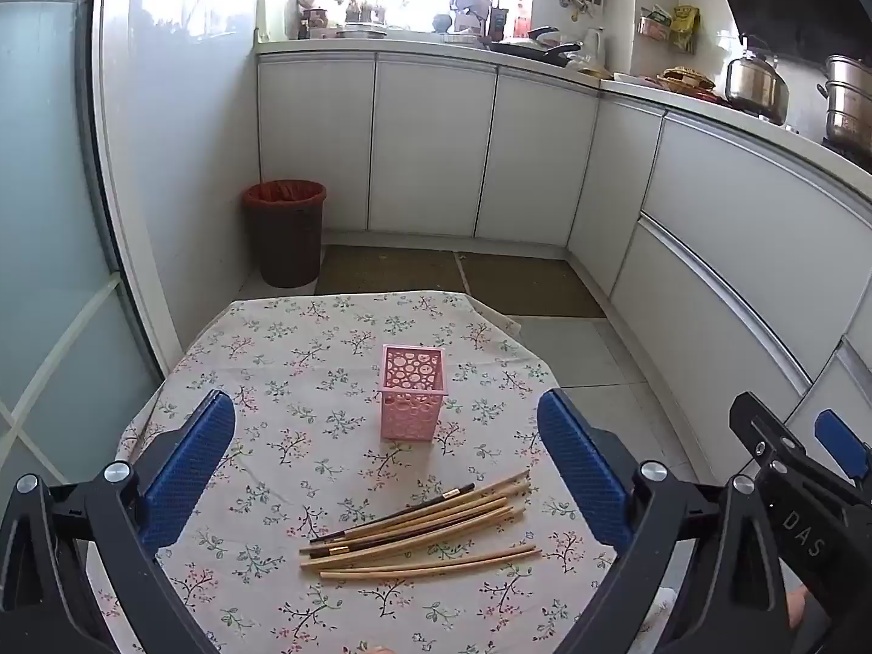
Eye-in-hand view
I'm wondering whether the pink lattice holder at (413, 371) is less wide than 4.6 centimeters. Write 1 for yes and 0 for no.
0
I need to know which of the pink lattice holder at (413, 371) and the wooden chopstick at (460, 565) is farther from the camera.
The pink lattice holder.
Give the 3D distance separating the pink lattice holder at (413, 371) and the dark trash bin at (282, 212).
Around 75.4 centimeters.
